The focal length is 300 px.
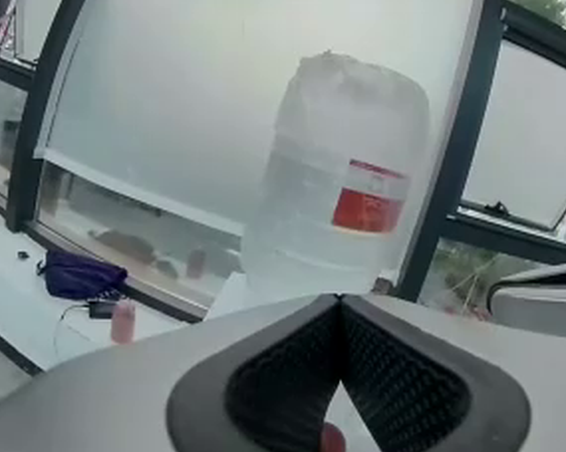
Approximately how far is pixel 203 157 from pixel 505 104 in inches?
47.60

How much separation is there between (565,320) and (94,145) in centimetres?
145.8

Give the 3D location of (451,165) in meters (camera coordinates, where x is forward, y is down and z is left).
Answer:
(0.859, -0.180, -0.546)

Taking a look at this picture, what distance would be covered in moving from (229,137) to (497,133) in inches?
41.81

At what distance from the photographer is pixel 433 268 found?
120.4 cm

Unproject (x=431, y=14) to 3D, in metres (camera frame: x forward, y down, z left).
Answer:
(0.819, -0.765, -0.532)

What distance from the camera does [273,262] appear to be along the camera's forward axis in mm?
461

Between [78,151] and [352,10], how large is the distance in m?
1.27

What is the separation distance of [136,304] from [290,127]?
1.06m

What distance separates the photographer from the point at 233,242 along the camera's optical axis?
46.86 inches

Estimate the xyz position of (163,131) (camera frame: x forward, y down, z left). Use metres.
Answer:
(1.099, -0.340, 0.465)

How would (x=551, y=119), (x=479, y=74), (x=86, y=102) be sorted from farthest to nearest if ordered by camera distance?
(x=86, y=102) > (x=551, y=119) > (x=479, y=74)

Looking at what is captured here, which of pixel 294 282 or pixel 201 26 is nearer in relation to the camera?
pixel 294 282

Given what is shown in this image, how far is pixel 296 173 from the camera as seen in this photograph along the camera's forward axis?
1.393 feet

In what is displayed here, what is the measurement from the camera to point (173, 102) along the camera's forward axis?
106.5 cm

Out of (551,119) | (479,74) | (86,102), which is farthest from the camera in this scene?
(86,102)

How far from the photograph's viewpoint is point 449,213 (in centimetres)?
90.8

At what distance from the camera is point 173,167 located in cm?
112.4

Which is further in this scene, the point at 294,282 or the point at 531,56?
the point at 531,56

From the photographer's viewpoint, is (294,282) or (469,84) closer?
(294,282)

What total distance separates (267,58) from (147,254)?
92.4cm

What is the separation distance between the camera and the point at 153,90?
1.07m

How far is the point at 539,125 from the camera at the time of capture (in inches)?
35.85
